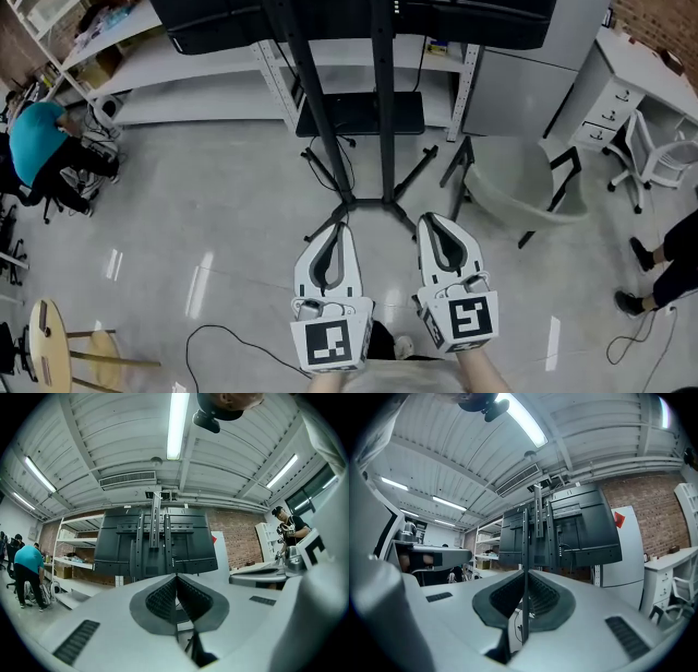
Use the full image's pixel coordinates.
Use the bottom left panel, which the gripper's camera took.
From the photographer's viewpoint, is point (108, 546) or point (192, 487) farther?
point (192, 487)

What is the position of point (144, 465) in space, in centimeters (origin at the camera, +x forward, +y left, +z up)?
(132.1, 61.6, 135.2)

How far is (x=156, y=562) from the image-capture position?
0.600 m

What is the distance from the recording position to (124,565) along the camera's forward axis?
1.875 ft

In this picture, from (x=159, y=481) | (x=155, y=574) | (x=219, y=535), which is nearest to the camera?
(x=155, y=574)

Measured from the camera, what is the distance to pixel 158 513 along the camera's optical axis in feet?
2.289

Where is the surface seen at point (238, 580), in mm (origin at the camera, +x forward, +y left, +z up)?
(126, -126, -95)

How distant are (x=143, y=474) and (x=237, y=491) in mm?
2598

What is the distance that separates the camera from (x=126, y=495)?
1631 mm

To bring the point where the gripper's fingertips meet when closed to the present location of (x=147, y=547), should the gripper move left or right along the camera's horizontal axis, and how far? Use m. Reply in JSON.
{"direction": "left", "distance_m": 0.228}

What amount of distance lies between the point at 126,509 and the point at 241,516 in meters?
3.085

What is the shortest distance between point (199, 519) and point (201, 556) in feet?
1.282

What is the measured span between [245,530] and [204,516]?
7.110 ft

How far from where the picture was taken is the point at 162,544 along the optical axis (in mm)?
661

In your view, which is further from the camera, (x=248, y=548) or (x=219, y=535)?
(x=248, y=548)

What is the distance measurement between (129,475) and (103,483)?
1.984 feet

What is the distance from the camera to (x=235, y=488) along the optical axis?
192.9 cm

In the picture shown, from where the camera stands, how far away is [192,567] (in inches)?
25.18

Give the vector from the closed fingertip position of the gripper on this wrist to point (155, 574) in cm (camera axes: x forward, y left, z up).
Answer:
(45.7, 15.6, -26.4)

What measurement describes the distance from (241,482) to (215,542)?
2.023m

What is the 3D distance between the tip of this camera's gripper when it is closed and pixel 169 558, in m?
0.447

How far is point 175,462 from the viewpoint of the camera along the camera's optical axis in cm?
133.5

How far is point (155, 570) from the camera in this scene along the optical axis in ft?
1.893

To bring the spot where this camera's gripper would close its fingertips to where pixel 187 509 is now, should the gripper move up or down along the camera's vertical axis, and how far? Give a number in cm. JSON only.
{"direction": "up", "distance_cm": 30.2}

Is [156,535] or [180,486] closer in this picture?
[156,535]

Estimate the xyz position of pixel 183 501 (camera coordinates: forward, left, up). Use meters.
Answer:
(1.873, -0.201, 0.745)

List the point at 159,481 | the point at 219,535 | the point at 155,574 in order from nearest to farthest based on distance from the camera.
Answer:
the point at 155,574
the point at 219,535
the point at 159,481
